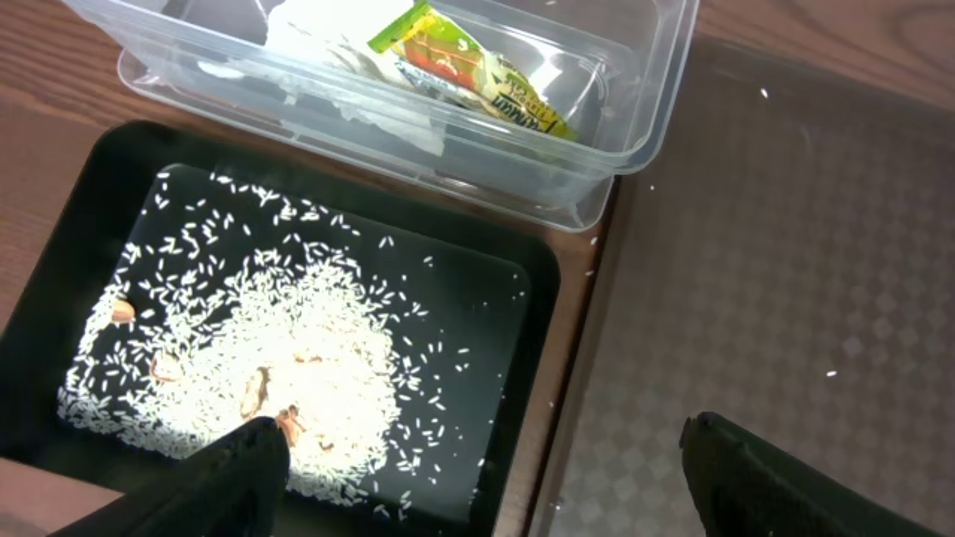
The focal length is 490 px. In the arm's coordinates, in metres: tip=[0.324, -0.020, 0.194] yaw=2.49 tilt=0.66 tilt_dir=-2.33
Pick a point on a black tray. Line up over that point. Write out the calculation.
Black tray: at (493, 266)
Where the gripper would land: (451, 391)
Error right in the image ≈ 0.025 m
Error up in the image ≈ 0.077 m
Image right, in the arm's axes = (cos(yaw), sin(yaw)) = (cos(2.49), sin(2.49)) = (-0.795, 0.606)
Image up, in the arm's axes = (-sin(yaw), cos(yaw)) = (-0.606, -0.795)
Move = error right × image right + error up × image up = 0.025 × (-0.795, 0.606) + 0.077 × (-0.606, -0.795) = (-0.067, -0.046) m
Goal = tip + move = (0.324, -0.020) + (-0.067, -0.046) = (0.257, -0.066) m
Distance to move = √((-0.067)² + (-0.046)²) = 0.081 m
Already lined up (within 0.02 m)? 0.081 ≥ 0.02, so no
